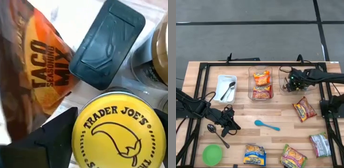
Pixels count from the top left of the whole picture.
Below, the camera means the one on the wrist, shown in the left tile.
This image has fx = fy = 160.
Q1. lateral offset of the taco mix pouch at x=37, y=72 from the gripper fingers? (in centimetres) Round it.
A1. Left: 5 cm.

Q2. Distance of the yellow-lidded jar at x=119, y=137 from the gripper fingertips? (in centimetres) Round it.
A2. 4 cm.

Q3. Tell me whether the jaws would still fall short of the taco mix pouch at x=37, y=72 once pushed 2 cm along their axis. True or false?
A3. False.

